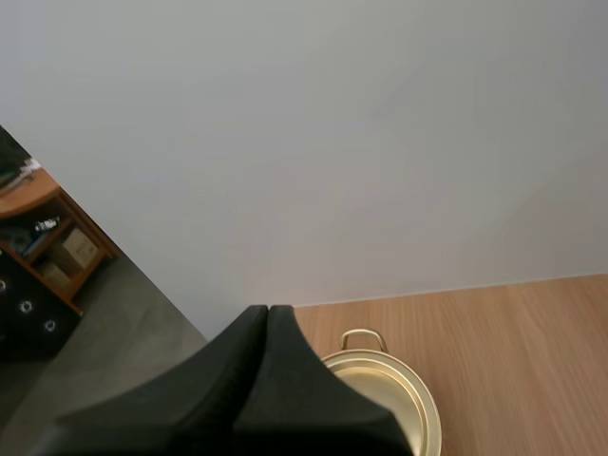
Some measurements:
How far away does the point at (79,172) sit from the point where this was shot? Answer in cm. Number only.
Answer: 45.8
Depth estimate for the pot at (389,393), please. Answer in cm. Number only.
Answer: 38.3
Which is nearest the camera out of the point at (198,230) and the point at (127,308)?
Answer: point at (198,230)
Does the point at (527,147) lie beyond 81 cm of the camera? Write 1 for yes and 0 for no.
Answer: 0
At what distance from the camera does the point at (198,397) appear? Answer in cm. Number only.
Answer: 6.1
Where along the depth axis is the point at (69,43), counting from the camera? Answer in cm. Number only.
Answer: 34.8
